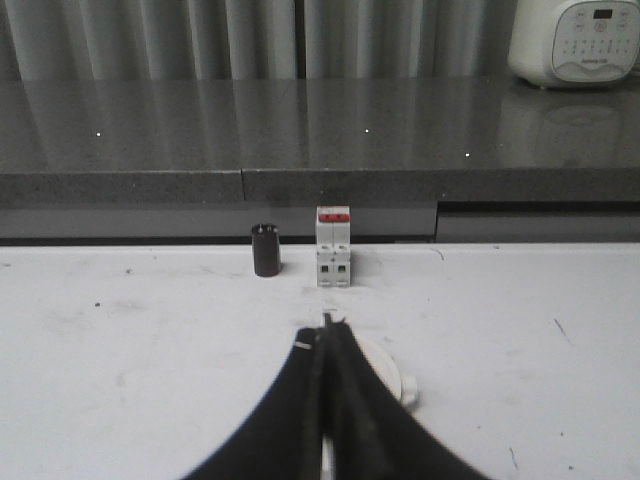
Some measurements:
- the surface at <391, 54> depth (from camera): 1.117m
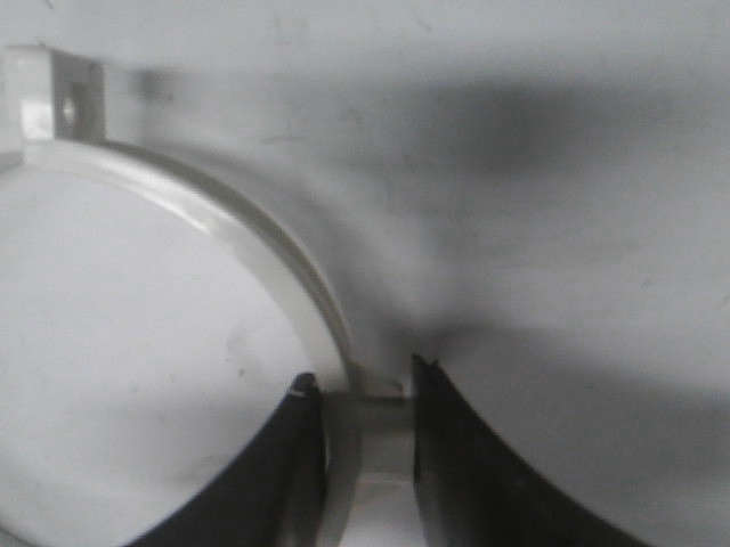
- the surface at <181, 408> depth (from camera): 0.143m
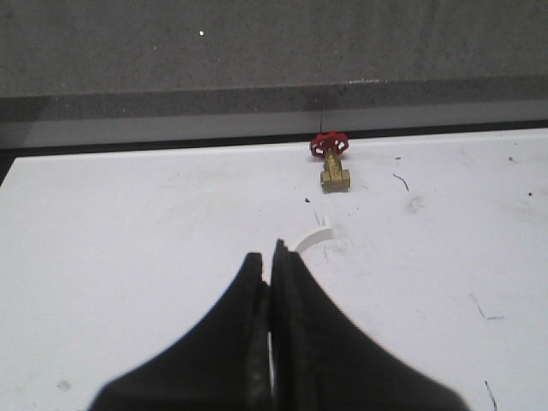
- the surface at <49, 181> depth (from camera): 0.541m
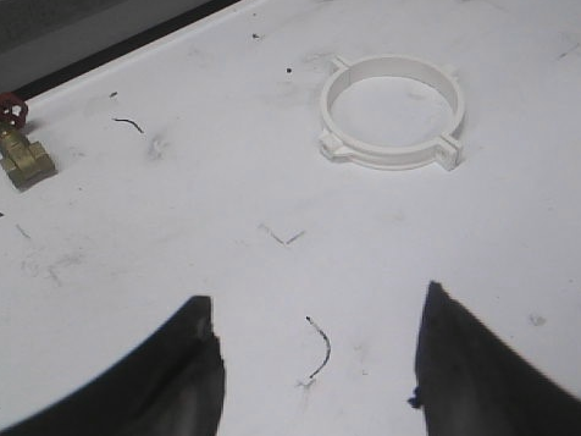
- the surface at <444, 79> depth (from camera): 0.516m
